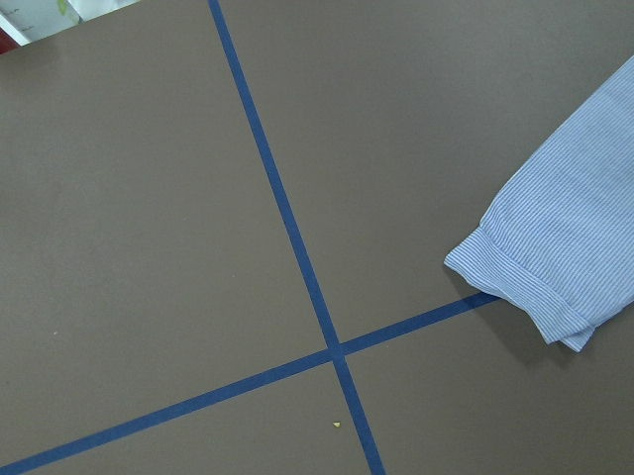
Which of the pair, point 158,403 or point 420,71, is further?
point 420,71

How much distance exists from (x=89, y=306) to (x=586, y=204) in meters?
0.424

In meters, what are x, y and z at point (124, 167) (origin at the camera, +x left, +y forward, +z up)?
(0.179, 0.428, 0.067)

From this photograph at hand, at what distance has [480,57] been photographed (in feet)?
1.377

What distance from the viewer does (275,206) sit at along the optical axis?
15.82 inches

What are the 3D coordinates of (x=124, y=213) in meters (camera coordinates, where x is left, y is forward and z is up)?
(0.174, 0.415, 0.024)

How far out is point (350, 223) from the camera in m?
0.391

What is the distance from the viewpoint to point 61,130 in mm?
446

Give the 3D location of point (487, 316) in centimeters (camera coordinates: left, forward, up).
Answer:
(-13.3, 36.1, -6.0)

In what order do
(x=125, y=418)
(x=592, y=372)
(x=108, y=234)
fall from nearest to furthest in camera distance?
(x=592, y=372)
(x=125, y=418)
(x=108, y=234)

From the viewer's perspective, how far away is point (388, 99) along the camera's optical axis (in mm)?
418

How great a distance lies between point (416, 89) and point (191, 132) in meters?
0.211

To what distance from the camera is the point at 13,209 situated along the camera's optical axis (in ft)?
1.405

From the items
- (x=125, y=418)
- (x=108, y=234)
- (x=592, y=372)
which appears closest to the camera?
(x=592, y=372)

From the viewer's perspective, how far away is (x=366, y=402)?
1.155ft

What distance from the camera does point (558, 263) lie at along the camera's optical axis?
0.360 metres

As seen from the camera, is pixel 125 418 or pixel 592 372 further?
pixel 125 418

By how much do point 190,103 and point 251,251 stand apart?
16.1cm

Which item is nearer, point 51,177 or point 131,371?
point 131,371

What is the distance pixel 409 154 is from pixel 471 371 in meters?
0.186

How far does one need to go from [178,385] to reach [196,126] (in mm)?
232

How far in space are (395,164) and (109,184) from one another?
0.857 feet

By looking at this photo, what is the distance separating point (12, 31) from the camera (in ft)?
1.727
